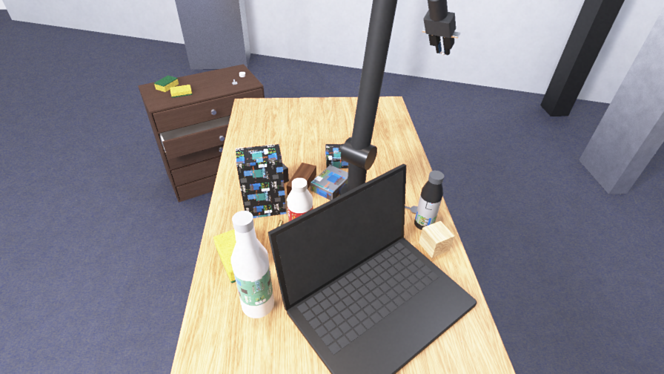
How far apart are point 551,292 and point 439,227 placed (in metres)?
1.38

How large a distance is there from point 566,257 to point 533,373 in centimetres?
71.1

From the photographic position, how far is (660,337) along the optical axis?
1703 mm

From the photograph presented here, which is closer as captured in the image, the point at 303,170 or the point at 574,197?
the point at 303,170

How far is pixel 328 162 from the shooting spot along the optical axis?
3.385 ft

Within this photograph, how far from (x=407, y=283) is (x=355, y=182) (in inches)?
9.84

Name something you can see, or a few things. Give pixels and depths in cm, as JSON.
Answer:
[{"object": "laptop", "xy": [364, 281], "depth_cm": 76.6}, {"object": "box", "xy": [261, 179], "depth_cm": 83.3}, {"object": "bottle", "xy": [430, 200], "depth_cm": 82.6}]

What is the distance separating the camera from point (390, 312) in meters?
0.72

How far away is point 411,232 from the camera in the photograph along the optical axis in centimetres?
88.2

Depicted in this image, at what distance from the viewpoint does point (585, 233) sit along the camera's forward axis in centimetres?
215.0

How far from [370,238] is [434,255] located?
15.4 centimetres

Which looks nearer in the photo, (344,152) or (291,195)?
(291,195)

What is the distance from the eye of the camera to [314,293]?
74.4 cm

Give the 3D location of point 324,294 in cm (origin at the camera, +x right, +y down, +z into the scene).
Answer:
(-1.3, 20.3, 74.2)

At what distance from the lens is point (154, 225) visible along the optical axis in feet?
6.96

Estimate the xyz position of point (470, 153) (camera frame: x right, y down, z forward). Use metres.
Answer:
(0.944, -0.230, 2.681)

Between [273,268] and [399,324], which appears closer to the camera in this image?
[399,324]

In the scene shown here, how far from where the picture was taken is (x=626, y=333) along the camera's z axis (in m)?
1.71
